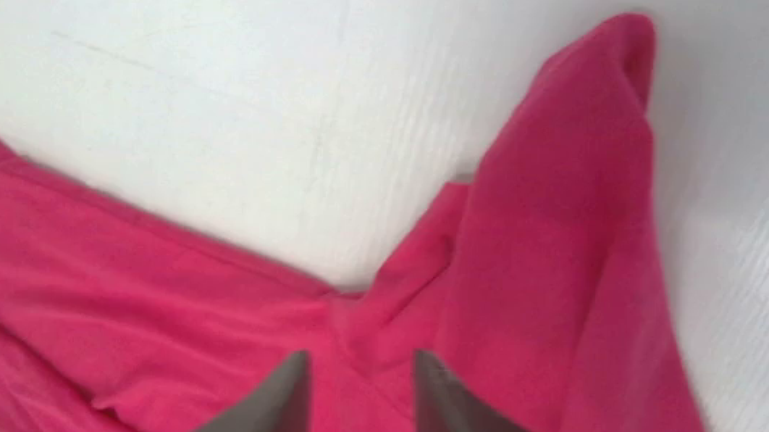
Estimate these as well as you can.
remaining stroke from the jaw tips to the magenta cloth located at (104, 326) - 13.8 centimeters
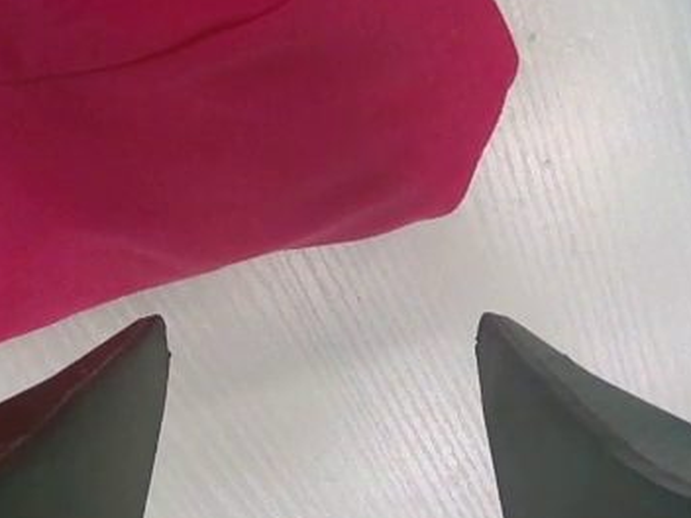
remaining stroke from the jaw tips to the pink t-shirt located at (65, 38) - 5.8 centimeters
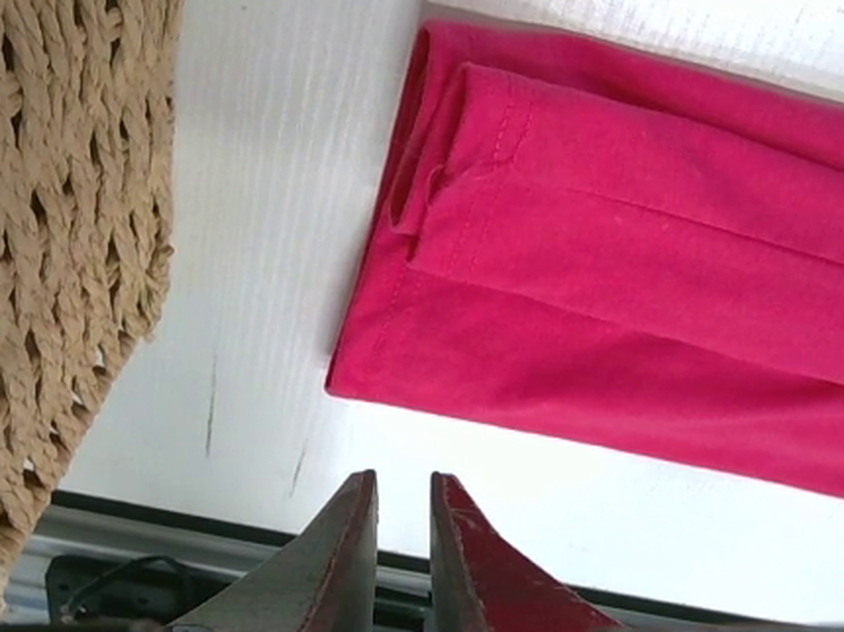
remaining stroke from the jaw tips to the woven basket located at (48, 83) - 6.1 centimeters
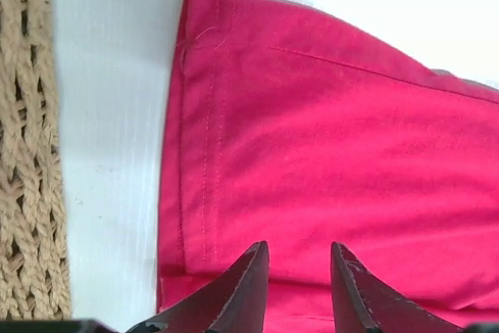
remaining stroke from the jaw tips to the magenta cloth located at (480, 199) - 7.7 centimeters
